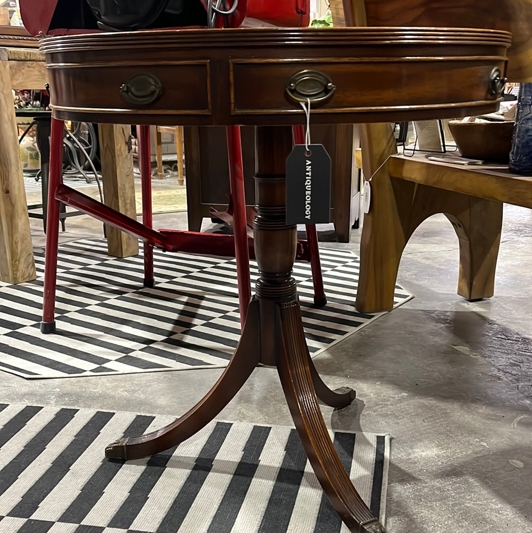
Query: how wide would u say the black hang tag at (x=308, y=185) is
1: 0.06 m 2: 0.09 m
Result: 1
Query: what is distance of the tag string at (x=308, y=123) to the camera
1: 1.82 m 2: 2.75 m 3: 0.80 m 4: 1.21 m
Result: 4
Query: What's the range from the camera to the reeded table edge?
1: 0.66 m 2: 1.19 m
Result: 2
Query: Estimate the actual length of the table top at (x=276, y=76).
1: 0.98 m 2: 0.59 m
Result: 2
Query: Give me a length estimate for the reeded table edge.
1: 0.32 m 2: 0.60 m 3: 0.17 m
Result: 2
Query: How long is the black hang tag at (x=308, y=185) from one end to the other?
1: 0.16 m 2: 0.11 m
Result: 2
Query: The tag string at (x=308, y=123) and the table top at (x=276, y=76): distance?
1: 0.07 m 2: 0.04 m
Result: 1
